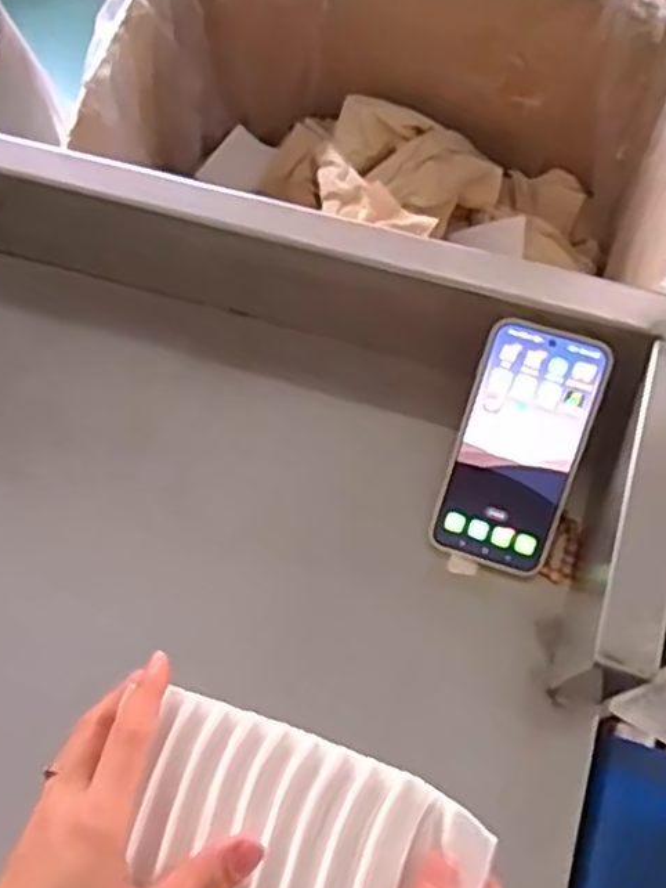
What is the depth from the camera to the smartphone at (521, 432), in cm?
54.8
